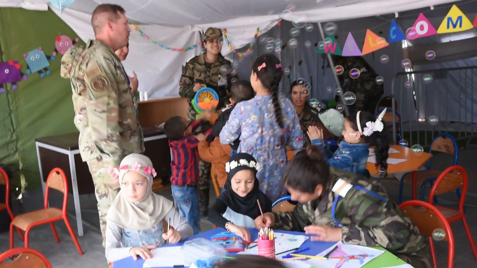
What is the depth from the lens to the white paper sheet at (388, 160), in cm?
390.8
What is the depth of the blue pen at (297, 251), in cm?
193.8
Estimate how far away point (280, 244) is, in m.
2.04
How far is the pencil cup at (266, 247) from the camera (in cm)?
176.9
